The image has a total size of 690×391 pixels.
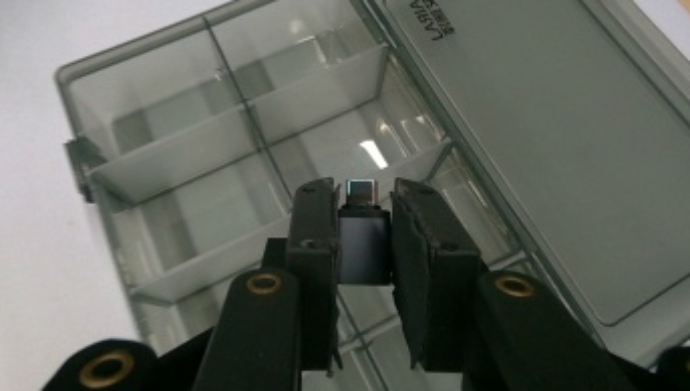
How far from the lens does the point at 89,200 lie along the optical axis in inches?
6.54

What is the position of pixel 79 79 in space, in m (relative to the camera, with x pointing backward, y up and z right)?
(-0.170, 0.047, -0.109)

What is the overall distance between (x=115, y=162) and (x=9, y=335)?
0.092m

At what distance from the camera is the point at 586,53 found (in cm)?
22.4

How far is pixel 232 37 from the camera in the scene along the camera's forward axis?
0.633 ft

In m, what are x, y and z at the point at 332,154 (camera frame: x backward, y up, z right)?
(-0.205, 0.019, -0.006)

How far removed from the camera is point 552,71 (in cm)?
22.0

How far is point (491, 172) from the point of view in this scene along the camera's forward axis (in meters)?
0.198

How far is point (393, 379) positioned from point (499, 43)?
16.7 centimetres

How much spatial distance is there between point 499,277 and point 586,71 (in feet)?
0.630

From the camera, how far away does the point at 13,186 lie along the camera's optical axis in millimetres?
195

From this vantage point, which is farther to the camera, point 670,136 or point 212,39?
point 670,136

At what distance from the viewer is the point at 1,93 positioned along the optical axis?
0.686ft

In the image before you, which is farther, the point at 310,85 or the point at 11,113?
the point at 11,113

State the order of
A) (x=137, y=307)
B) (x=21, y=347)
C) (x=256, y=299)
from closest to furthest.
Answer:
(x=256, y=299), (x=137, y=307), (x=21, y=347)

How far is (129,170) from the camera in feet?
0.541

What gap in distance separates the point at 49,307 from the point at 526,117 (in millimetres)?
230

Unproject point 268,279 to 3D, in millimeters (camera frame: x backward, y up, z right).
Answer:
(-69, -13, -12)

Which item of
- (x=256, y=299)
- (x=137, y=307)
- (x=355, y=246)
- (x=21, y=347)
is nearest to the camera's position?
(x=256, y=299)

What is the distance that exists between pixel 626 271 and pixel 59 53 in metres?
0.289

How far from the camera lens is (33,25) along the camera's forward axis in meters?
0.222

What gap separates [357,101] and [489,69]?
68 mm

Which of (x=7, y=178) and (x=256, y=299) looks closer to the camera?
(x=256, y=299)
